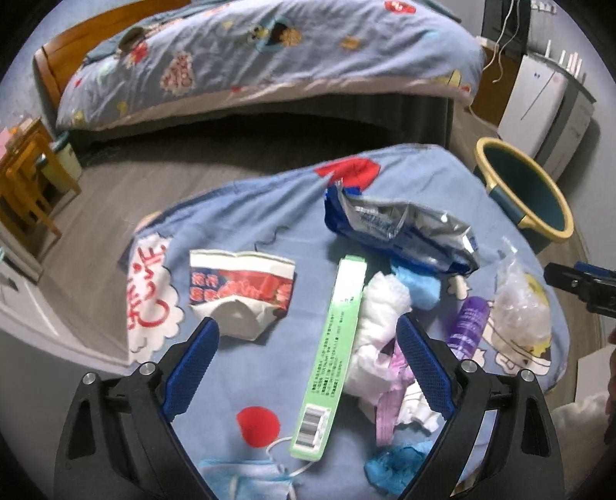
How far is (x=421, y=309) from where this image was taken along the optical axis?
0.607 feet

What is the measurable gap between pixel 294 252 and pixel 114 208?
78.9 cm

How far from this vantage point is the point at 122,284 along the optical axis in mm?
473

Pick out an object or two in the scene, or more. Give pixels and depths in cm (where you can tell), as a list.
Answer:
- blue face mask [245,480]
- torn red-and-white paper cup [243,288]: 19.8 cm
- clear plastic bag [519,303]
- blue quilt [270,57]: 43.3 cm
- silver-blue foil bag [400,230]: 19.0 cm
- purple tube [467,323]: 16.8 cm

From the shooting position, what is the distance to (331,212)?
212mm

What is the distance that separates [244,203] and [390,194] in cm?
18.0

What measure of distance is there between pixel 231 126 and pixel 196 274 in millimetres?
829

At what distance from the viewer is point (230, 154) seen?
0.711 metres

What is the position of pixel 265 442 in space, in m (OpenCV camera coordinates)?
(-0.034, 0.151, 0.143)

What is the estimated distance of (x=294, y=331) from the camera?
0.650ft

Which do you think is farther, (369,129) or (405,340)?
(369,129)

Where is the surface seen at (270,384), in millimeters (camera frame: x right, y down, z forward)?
(-31, 107, 172)

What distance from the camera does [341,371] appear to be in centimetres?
11.8

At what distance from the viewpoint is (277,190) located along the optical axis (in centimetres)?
27.0

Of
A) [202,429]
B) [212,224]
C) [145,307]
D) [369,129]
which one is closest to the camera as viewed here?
[202,429]

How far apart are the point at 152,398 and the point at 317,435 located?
88 millimetres

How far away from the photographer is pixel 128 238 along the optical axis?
548 mm

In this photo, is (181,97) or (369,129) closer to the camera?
(181,97)
